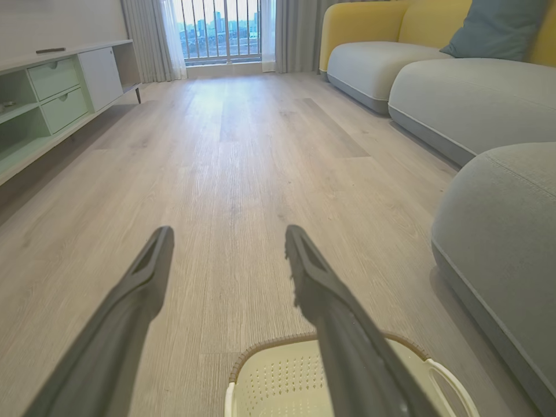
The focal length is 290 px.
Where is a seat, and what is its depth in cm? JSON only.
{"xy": [536, 231], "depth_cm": 40.0}
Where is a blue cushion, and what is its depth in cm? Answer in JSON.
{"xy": [489, 25], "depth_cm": 139.7}
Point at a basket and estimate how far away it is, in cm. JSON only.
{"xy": [275, 376], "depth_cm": 46.4}
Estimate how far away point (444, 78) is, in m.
1.195
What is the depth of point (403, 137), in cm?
150.6
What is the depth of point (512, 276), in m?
0.434
